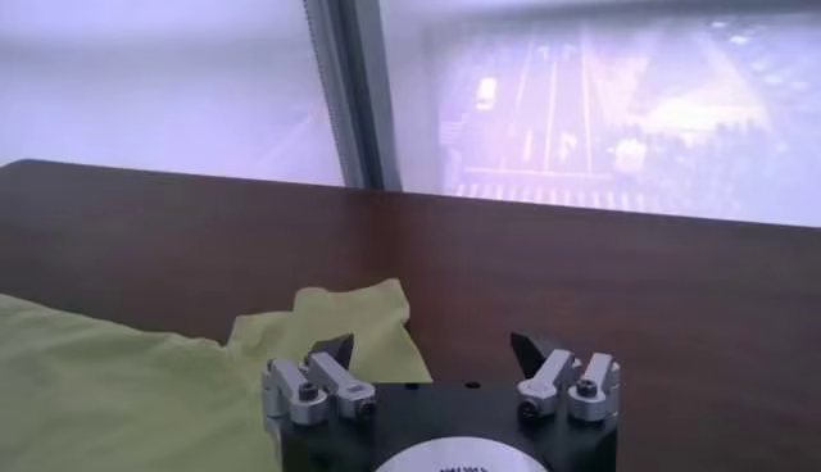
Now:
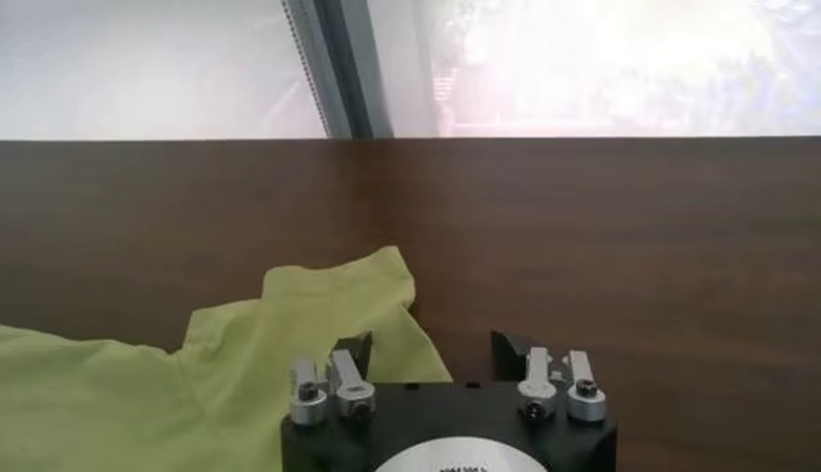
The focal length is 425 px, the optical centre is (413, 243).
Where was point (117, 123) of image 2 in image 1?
[160, 154]
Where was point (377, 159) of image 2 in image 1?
[387, 208]
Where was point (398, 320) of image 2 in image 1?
[394, 333]
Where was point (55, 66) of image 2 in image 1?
[117, 103]
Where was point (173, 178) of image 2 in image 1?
[216, 210]
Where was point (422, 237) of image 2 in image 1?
[418, 275]
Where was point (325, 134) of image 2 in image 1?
[342, 179]
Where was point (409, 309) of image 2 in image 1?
[405, 325]
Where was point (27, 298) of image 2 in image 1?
[96, 298]
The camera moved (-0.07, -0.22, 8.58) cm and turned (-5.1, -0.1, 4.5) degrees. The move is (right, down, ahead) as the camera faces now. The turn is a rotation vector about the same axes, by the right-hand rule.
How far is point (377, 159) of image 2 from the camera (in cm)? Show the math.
Match in image 1: (387, 208)
Lens distortion: small
Corrected for the turn = (387, 208) rotated by (5.1, 0.1, -4.5) degrees = (383, 172)
Disparity in y = 172 - 159 = 13 px
Pixels from centre = 172 - 243 = -71 px
Depth = (focal length · move down - pixels from centre · move ahead) / disparity = (425 · (-0.22) - (-71) · 8.58) / 13 = (-93.5 - (-609.18)) / 13 = 515.68 / 13 = 39.7 cm
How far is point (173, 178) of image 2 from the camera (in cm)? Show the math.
Match in image 1: (216, 210)
Lens distortion: small
Corrected for the turn = (216, 210) rotated by (5.1, 0.1, -4.5) degrees = (212, 187)
Disparity in x = 212 - 173 = 39 px
Pixels from centre = 212 - 413 = -201 px
Depth = (focal length · move right - pixels from centre · move ahead) / disparity = (425 · (-0.07) - (-201) · 8.58) / 39 = (-29.75 - (-1724.58)) / 39 = 1694.83 / 39 = 43.5 cm
